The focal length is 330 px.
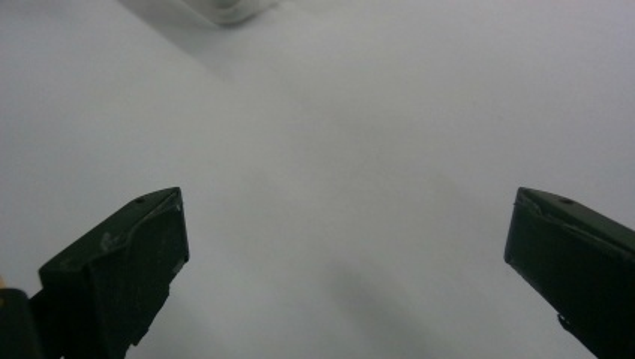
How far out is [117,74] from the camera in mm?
233

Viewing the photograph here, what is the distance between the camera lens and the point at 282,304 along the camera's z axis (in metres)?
0.156

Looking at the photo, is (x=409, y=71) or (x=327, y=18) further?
(x=327, y=18)

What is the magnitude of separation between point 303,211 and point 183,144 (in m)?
0.088

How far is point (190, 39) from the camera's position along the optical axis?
252 millimetres

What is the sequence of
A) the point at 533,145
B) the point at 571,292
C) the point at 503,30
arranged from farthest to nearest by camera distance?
the point at 503,30 → the point at 533,145 → the point at 571,292

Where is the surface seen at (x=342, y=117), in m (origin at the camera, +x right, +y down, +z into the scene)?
(0.017, -0.041, 0.215)

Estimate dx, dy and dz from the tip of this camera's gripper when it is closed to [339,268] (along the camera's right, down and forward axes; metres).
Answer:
(0.002, 0.039, 0.053)

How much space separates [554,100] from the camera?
0.225m

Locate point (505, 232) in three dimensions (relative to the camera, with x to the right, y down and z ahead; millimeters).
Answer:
(103, 29, 176)

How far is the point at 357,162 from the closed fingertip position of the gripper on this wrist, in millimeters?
88

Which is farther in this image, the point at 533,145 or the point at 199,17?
the point at 199,17

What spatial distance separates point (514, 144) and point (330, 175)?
12.0 cm

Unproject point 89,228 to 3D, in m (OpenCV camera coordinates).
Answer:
(-0.121, 0.026, 0.172)

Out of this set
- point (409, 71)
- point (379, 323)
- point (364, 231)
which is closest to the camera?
point (379, 323)

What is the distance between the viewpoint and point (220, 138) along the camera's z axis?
205mm

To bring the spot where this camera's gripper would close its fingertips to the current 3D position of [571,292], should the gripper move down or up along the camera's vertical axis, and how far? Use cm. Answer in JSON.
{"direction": "down", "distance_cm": 1.8}

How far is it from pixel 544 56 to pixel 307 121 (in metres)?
0.193

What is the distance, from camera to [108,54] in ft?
0.797

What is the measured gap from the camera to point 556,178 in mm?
194

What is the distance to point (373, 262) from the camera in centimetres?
16.7

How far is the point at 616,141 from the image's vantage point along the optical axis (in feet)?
0.681

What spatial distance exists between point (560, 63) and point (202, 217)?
0.277 metres

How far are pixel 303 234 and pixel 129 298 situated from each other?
0.114m

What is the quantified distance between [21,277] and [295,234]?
13.8 cm

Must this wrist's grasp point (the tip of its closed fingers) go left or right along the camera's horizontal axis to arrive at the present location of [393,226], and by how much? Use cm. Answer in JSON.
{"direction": "right", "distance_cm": 3.3}
